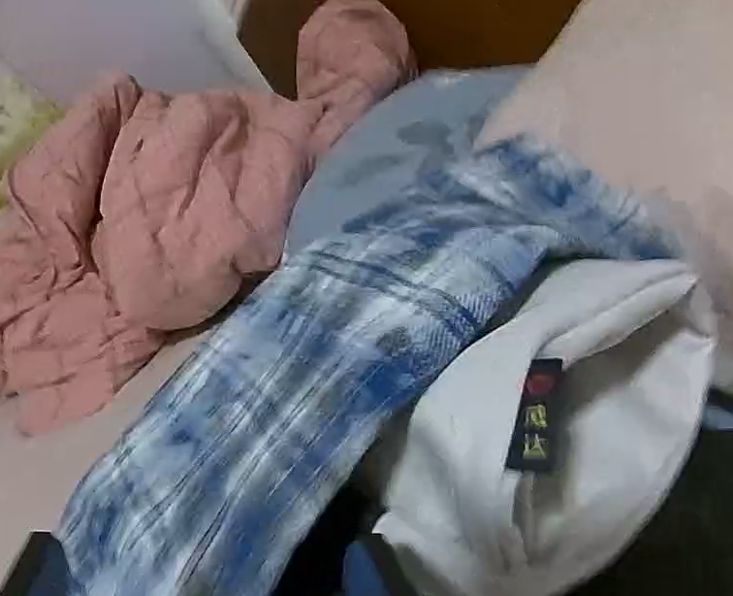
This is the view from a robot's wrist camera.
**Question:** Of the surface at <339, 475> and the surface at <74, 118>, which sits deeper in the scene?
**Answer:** the surface at <74, 118>

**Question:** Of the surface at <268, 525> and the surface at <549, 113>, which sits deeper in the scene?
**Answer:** the surface at <549, 113>

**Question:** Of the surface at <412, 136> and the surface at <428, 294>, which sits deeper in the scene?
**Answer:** the surface at <412, 136>

